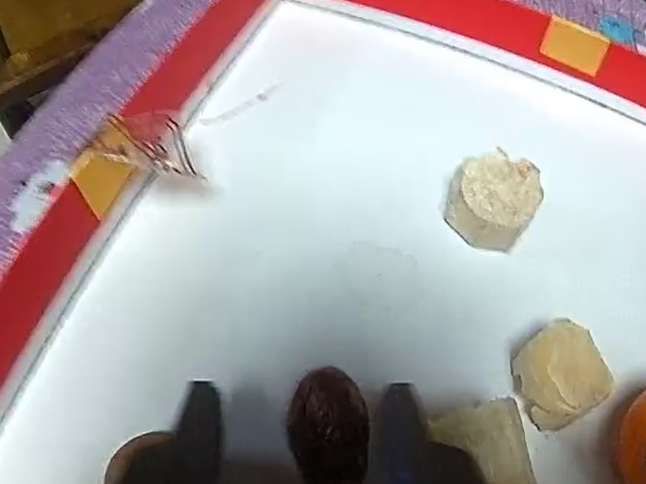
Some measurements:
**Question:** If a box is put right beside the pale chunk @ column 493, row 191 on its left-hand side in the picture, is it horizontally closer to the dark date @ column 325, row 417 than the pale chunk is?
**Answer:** Yes.

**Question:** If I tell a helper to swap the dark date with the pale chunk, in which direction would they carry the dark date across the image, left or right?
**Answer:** Right.

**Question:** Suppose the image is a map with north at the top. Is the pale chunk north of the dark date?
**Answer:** Yes.

